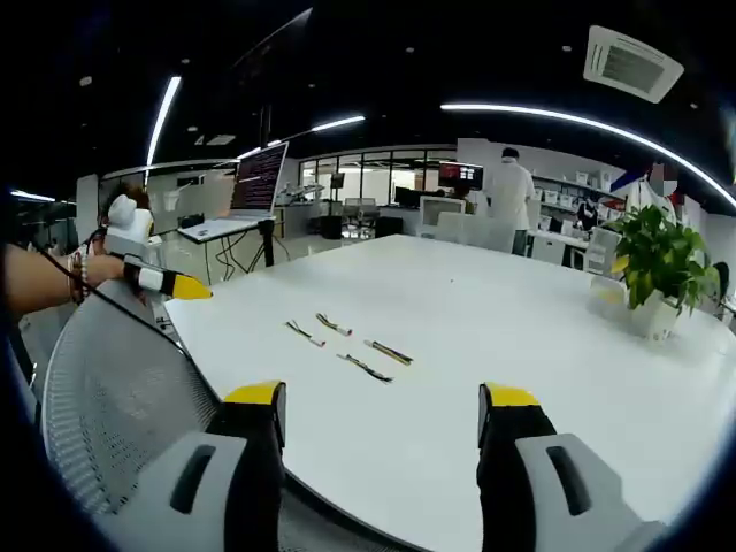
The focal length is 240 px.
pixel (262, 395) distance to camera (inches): 3
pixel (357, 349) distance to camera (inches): 14
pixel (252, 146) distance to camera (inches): 193
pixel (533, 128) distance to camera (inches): 153
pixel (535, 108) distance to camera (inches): 105
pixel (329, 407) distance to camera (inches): 10
